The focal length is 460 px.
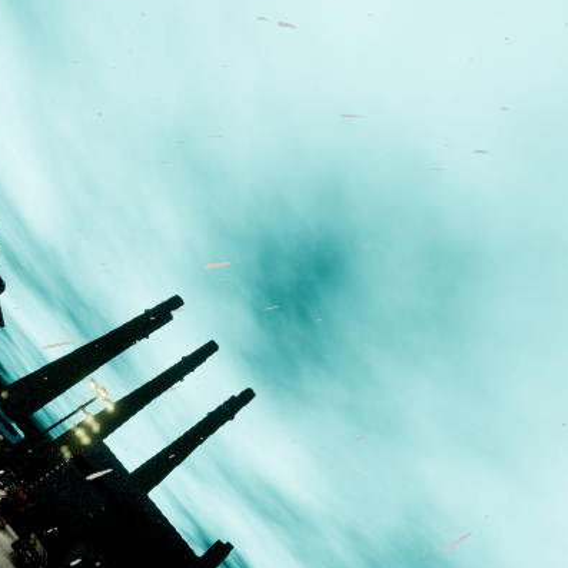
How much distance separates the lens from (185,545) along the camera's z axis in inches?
1911

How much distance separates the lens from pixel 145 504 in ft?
160

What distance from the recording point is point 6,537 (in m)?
35.6

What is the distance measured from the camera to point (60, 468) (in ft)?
155

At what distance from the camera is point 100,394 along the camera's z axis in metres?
31.6
